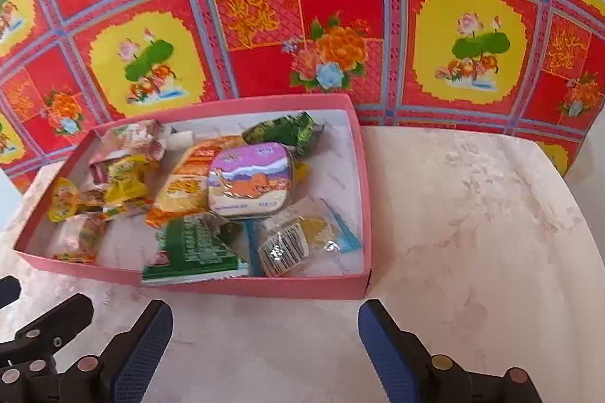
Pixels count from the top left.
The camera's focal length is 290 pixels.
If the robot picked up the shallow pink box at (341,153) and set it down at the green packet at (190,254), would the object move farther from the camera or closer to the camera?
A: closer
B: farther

A

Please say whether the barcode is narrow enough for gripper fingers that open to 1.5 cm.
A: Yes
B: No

B

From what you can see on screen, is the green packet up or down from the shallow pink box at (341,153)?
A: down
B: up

A

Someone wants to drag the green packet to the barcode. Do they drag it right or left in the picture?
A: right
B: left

A

